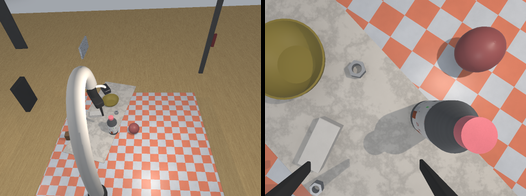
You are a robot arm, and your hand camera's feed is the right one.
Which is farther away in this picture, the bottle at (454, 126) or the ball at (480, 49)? The ball.
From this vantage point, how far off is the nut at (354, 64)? 0.247 meters.
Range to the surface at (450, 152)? 0.169 meters.
